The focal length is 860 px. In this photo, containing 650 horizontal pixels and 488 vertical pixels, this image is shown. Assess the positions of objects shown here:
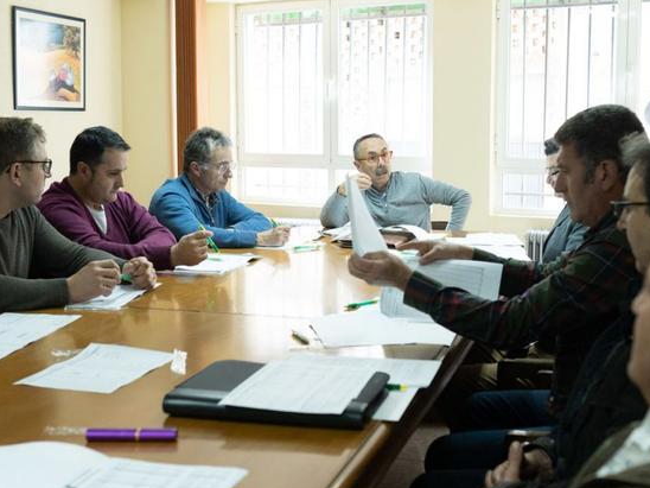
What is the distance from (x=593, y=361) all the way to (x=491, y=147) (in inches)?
189

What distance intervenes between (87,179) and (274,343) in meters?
1.54

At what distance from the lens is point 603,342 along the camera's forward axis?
161 cm

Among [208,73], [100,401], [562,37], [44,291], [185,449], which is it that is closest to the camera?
[185,449]

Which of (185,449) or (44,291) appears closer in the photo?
(185,449)

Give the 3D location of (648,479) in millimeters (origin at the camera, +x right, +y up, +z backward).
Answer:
(311, -226, -815)

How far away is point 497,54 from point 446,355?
4.58m

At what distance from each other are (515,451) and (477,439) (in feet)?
1.70

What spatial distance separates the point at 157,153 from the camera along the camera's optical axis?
23.5 ft

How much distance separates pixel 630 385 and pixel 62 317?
157 cm

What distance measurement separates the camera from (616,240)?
5.69 ft

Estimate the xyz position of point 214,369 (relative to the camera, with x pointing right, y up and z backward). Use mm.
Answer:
(-227, -258, -1765)

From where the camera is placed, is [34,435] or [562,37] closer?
[34,435]

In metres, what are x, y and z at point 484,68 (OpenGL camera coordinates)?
(1.14, 1.25, -6.12)

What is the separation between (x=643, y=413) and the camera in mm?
1372

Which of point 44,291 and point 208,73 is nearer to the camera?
point 44,291

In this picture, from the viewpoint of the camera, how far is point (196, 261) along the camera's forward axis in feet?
10.6

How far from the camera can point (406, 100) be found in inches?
259

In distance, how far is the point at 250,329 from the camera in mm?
2289

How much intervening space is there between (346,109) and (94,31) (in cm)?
206

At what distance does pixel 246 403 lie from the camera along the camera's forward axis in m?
1.54

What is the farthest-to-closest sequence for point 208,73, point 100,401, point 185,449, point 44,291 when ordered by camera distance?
point 208,73 > point 44,291 > point 100,401 > point 185,449

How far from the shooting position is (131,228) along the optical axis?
369 cm
